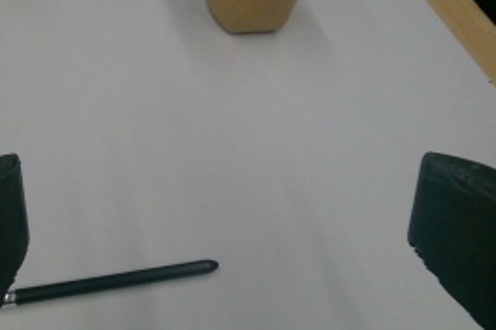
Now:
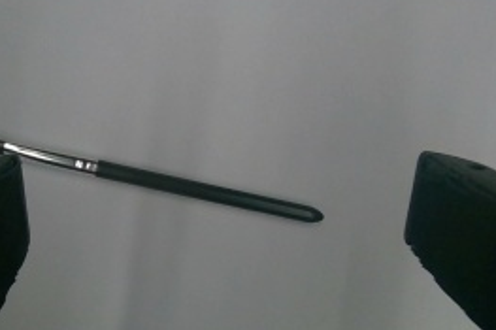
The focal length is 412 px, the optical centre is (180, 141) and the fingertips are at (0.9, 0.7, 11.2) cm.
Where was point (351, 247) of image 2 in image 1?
[252, 281]
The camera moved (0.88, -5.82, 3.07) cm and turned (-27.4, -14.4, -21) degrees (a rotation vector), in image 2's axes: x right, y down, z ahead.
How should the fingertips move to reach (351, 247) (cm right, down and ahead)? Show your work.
Same point in image 1: (252, 281)
Lens distortion: small
With the camera's turn undone = (252, 281) rotated by (27.4, 14.4, 21) degrees = (337, 120)
Parallax in y = 120 - 247 = -127 px
Pixels from centre = 120 - 141 = -21 px
Depth = (focal length * move down - pixels from centre * move ahead) / parallax = (412 * (-5.82) - (-21) * 3.07) / (-127) = (-2397.84 - (-64.47)) / (-127) = -2333.37 / (-127) = 18.4 cm
Right of the camera = (x - centre x) * depth / focal length = (351 - 180) * 18.4 / 412 = 7.6 cm
Down from the camera = (y - centre y) * depth / focal length = (247 - 141) * 18.4 / 412 = 4.7 cm
From the fingertips = (right, down, depth) - fingertips = (7.6, 4.7, 18.4) - (0.9, 0.7, 11.2) = (6.7, 4.0, 7.2) cm
Between the fingers? no
